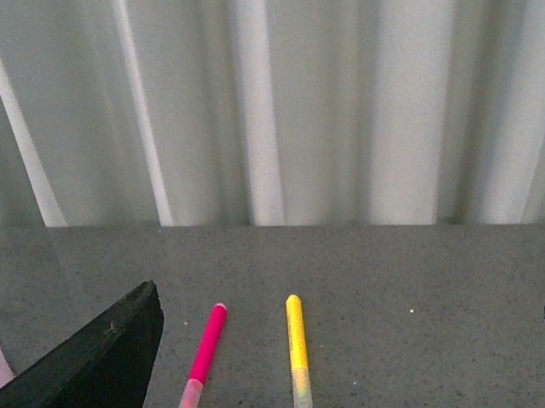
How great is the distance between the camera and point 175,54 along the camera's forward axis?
55.6 centimetres

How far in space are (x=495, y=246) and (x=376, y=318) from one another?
209mm

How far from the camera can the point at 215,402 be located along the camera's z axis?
0.418 metres

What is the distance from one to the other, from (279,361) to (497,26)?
44.9 cm

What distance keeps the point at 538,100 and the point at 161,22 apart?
0.441m

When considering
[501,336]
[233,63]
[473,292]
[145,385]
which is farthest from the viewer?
[233,63]

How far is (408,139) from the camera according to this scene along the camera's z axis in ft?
1.865

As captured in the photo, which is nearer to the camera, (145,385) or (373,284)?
(145,385)

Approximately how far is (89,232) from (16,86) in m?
0.210

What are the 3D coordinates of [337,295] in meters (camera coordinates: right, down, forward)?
(0.072, 0.101, 0.523)

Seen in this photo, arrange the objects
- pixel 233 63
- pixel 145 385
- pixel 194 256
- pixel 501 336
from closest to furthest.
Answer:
pixel 145 385 → pixel 501 336 → pixel 233 63 → pixel 194 256

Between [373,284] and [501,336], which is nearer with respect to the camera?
[501,336]

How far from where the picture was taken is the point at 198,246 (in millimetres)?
627

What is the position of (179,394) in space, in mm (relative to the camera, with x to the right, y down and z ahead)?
(-82, 168, 429)

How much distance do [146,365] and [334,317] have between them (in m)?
0.418

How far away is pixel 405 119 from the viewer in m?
0.556

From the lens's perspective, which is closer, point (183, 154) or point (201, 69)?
point (201, 69)

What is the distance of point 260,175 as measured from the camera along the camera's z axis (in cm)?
62.3

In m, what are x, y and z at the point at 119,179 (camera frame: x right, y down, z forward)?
(-0.217, -0.036, 0.693)

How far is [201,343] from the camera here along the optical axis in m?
0.465

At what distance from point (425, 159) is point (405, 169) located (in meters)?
0.028

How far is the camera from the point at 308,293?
1.741 feet

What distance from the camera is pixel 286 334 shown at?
480 millimetres
